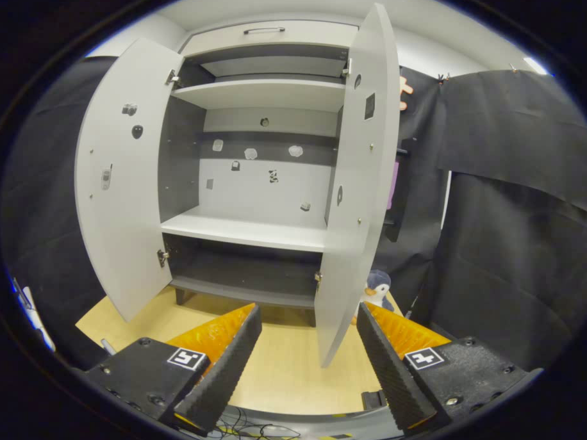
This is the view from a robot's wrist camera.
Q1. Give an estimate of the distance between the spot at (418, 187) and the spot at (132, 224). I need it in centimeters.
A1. About 116.9cm

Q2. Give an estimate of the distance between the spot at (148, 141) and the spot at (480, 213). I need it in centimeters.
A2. About 117.8cm

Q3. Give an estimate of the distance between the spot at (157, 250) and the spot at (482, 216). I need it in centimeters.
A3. About 118.9cm

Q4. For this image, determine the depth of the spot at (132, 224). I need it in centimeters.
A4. About 37.7cm

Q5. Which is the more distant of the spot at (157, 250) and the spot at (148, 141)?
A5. The spot at (157, 250)

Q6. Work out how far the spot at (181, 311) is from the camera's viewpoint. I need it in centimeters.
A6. About 62.5cm

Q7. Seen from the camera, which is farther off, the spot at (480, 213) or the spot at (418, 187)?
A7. The spot at (418, 187)

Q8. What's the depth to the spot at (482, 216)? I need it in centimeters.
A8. About 58.5cm

